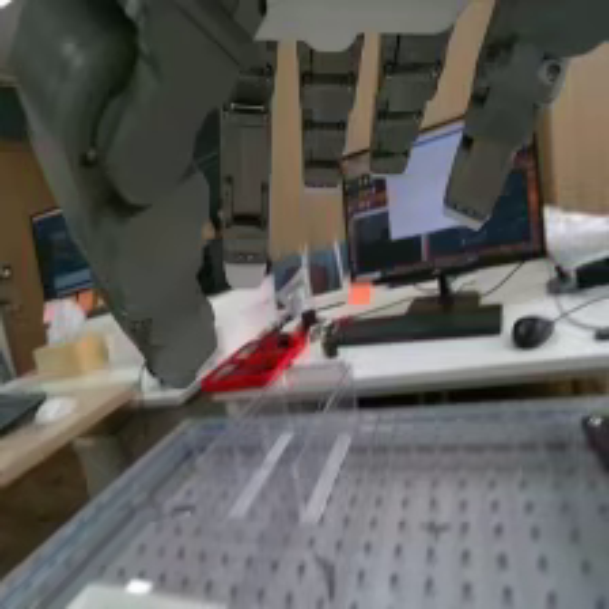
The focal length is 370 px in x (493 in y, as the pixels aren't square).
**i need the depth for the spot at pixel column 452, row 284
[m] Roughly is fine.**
approximately 1.27 metres

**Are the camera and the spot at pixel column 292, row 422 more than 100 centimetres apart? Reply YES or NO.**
NO

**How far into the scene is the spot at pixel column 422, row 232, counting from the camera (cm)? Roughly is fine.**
approximately 108 centimetres

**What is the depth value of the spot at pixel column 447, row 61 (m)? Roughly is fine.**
approximately 2.43 metres

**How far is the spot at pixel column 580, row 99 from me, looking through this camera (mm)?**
approximately 2065 millimetres

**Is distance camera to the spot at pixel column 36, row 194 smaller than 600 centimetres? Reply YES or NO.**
YES

